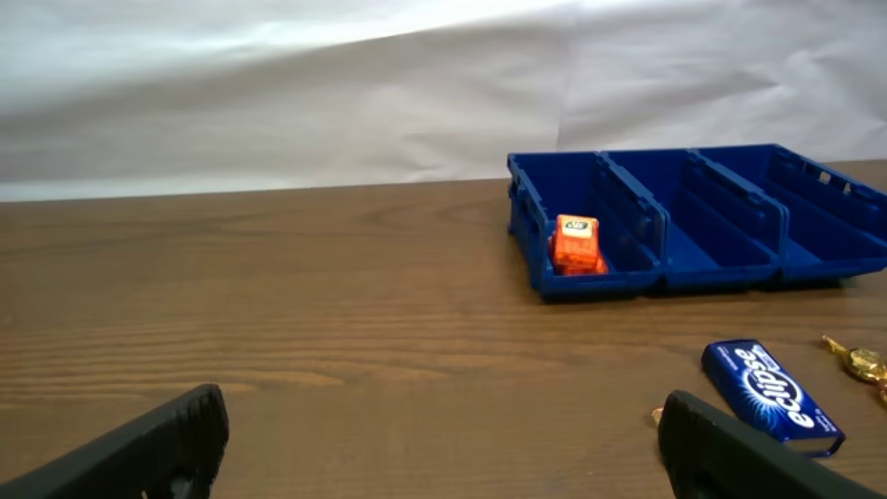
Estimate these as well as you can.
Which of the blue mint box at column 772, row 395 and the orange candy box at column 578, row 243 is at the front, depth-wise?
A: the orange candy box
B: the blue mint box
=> B
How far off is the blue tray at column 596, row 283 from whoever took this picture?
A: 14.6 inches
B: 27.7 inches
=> A
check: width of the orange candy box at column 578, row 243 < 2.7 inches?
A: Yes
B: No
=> A
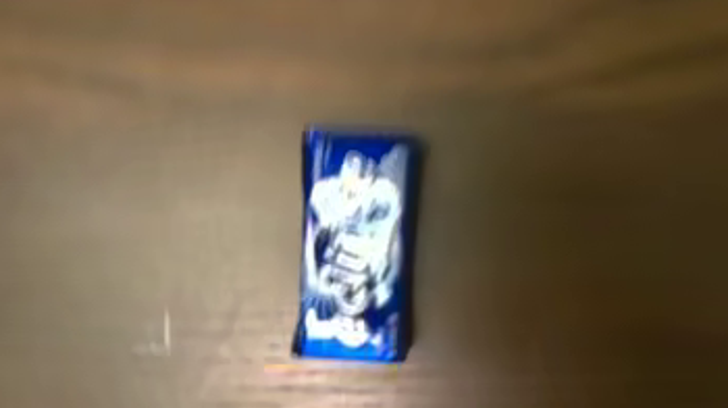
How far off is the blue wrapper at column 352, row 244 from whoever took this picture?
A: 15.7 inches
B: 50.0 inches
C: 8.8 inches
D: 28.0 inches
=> C
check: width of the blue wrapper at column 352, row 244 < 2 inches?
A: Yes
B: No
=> A
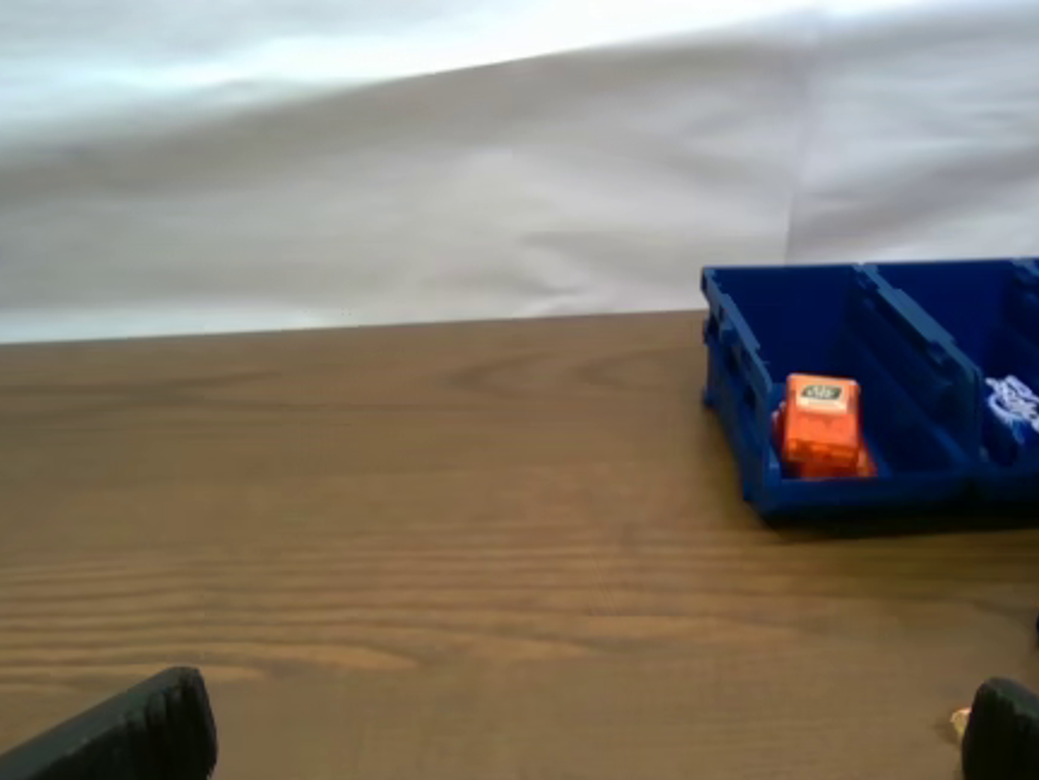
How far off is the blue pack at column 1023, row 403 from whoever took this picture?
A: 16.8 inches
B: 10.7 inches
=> A
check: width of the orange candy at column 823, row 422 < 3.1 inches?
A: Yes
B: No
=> A
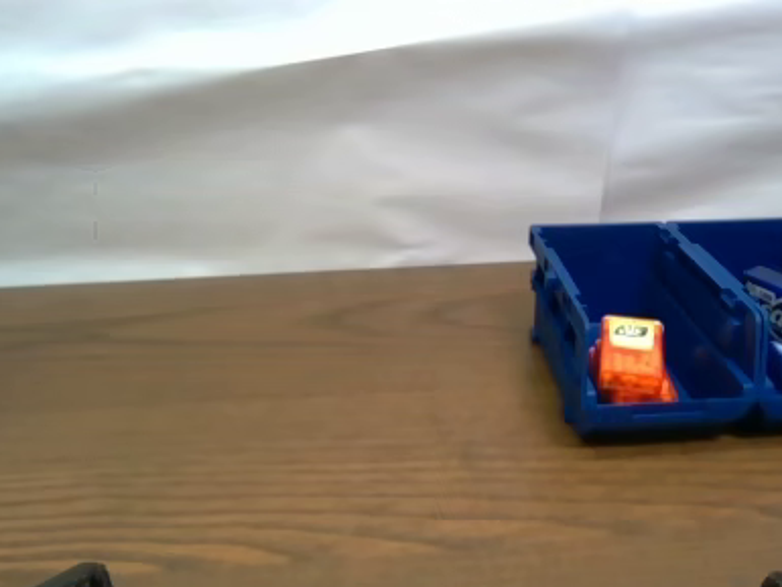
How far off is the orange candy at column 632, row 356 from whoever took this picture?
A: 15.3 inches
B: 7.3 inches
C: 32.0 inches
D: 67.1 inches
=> A
